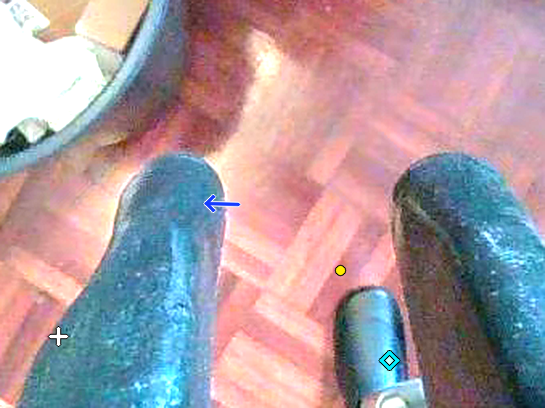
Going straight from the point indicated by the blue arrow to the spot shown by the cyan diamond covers 524 millimetres.
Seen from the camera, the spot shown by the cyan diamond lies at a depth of 583 millimetres.
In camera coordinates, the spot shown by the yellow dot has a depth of 647 millimetres.
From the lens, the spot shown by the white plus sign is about 65 millimetres away.
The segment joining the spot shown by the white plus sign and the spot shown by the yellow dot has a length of 591 millimetres.
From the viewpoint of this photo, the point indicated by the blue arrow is 90 millimetres away.
